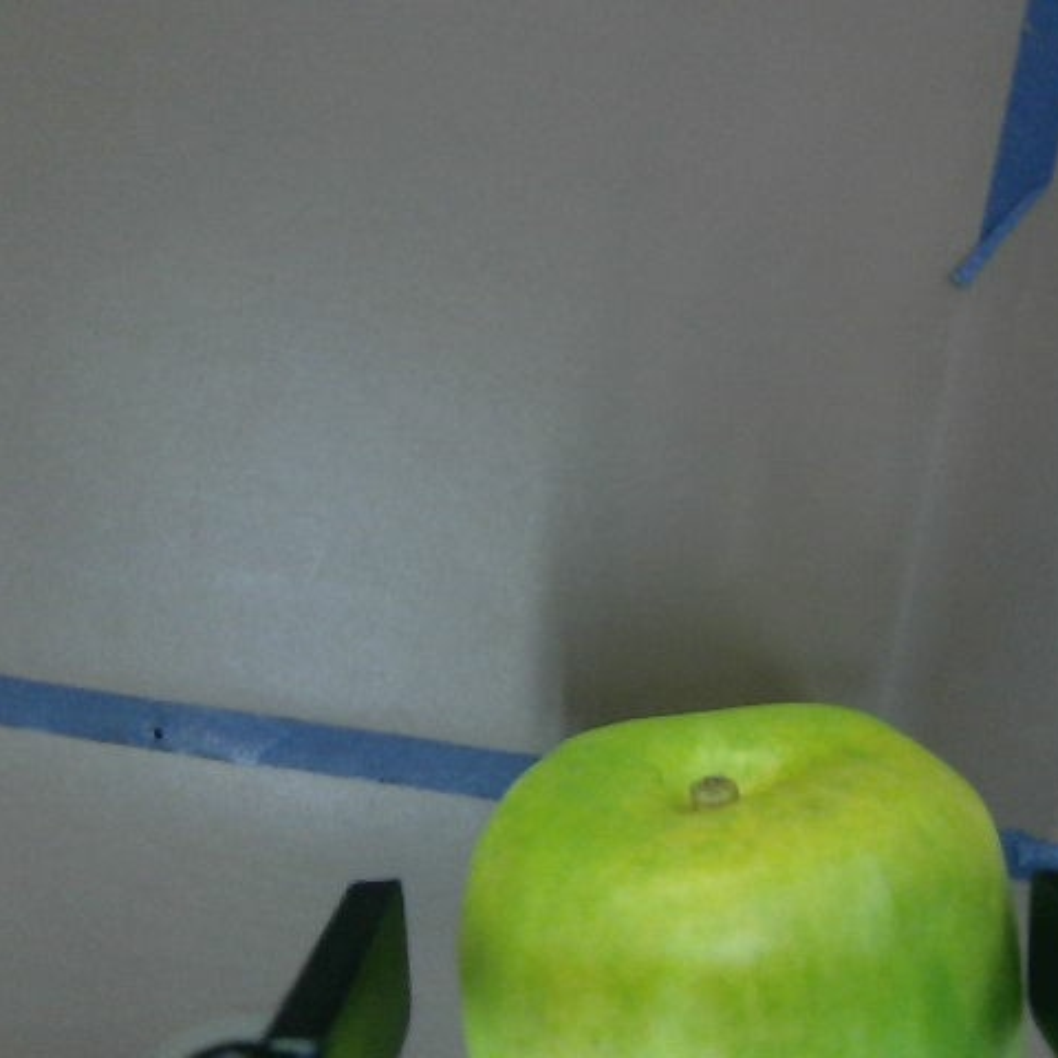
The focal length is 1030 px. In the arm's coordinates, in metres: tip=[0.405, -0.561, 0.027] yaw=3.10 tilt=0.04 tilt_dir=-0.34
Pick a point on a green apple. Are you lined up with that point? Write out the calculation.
Green apple: pixel (754, 880)
Where the gripper would land: (710, 898)
Gap right in the image ≈ 0.004 m
Gap up in the image ≈ 0.016 m
Image right, in the arm's axes = (cos(yaw), sin(yaw)) = (cos(3.10), sin(3.10)) = (-0.999, 0.042)
Image up, in the arm's axes = (-sin(yaw), cos(yaw)) = (-0.042, -0.999)
Move = gap right × image right + gap up × image up = 0.004 × (-0.999, 0.042) + 0.016 × (-0.042, -0.999) = (-0.005, -0.016) m
Goal = tip + move = (0.405, -0.561) + (-0.005, -0.016) = (0.400, -0.577) m
Distance to move = √((-0.005)² + (-0.016)²) = 0.017 m
Lined up (within 0.02 m)? 0.017 < 0.02, so yes
